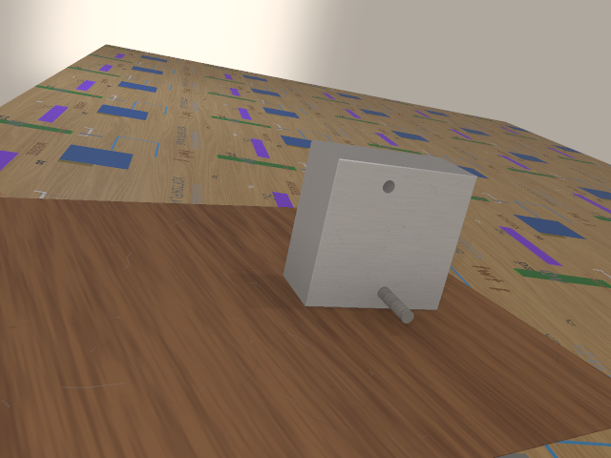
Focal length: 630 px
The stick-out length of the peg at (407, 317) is 0.027m.
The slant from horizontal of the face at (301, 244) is 90°.
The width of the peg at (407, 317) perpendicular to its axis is 0.007m.
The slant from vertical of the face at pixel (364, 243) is 0°.
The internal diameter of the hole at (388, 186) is 0.006m.
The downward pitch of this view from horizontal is 18°.
